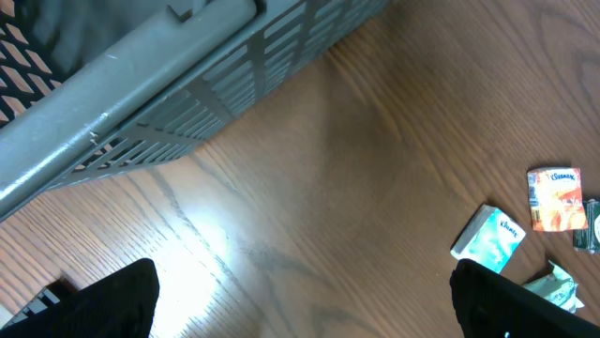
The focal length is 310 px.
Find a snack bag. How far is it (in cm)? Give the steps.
Position in the image: (555, 182)
Edge pixels: (554, 168), (560, 230)
Size in the image = √((560 - 554)² + (230 - 168)²) = 62 px
Actual size ≈ 7.4 cm
Depth = focal length · actual size / size in the image = 310 · 7.4 / 62 = 37.0 cm
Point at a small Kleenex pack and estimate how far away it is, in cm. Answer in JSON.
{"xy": [492, 235], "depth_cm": 34.7}
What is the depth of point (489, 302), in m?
0.073
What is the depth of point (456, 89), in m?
0.377
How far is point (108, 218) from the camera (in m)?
0.340
